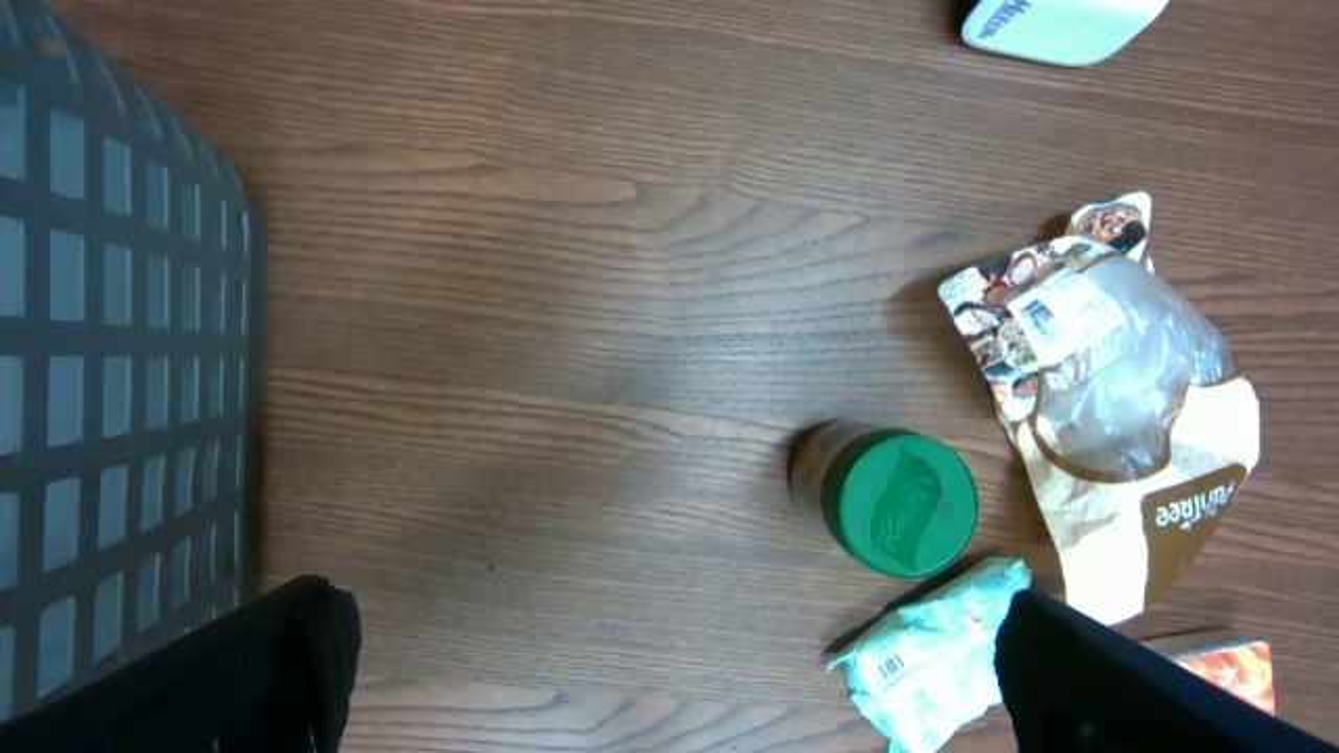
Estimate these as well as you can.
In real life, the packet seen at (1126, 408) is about 0.183 metres long.
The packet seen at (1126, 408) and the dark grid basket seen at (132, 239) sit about 0.446 metres from each other.
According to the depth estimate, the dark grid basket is 0.222 metres from the camera.
